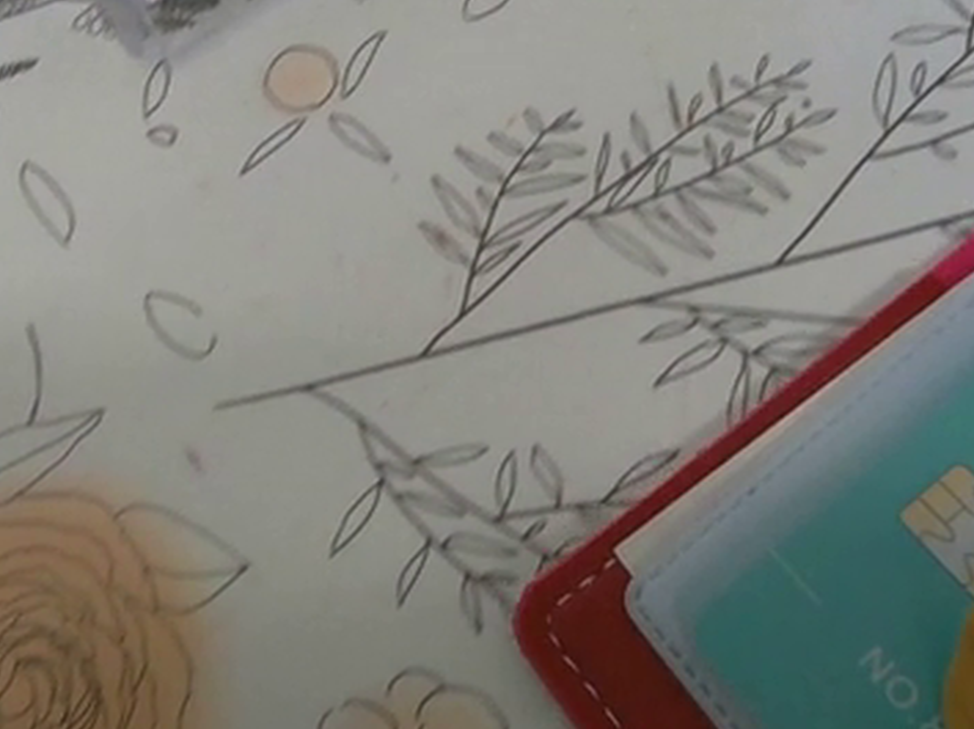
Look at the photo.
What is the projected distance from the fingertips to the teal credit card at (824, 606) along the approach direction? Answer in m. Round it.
0.01
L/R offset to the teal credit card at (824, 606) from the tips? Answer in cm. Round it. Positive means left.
-4
